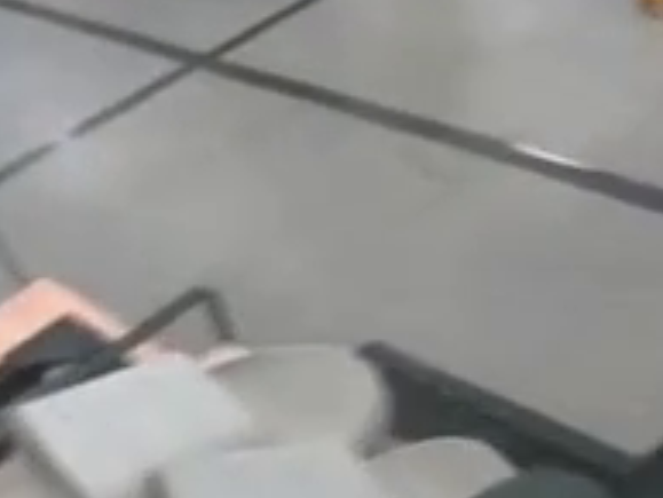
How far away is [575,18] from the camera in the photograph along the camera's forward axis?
3206mm

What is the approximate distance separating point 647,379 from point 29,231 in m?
1.749

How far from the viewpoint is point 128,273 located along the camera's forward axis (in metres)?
2.688

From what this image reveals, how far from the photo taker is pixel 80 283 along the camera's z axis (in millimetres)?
2716

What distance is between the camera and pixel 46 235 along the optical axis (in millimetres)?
2963

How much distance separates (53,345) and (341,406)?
1.466 ft

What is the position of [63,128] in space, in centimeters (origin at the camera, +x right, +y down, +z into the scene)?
(-80.0, -35.0, 346.6)

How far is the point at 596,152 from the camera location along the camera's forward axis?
2.581 metres

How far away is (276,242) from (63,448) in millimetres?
2228

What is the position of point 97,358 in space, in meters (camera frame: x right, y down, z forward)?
(-0.165, 0.079, 0.799)

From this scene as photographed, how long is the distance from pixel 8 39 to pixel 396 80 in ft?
5.852

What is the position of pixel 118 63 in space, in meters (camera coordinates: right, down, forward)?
(-0.696, -0.598, 3.817)

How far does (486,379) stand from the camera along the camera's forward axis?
2033mm

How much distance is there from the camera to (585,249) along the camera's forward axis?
90.07 inches

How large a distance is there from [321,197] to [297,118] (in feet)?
1.517

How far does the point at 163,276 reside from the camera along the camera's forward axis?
8.624ft

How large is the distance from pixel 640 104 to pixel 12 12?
275.2 cm

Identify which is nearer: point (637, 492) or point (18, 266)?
point (637, 492)

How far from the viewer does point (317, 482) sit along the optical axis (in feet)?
1.202
